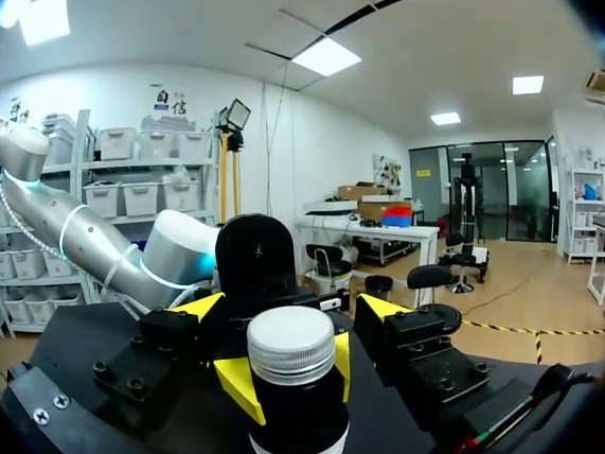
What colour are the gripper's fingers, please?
Bright yellow and black
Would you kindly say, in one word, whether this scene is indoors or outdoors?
Indoors
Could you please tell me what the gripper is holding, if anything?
The gripper is holding a dark bottle with a white ribbed lid.
What's the distance to the point at (476, 150) from the camera position?
approximately 11.0 feet
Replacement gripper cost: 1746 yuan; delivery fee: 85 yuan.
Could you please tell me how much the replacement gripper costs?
The replacement gripper costs 1746 yuan.
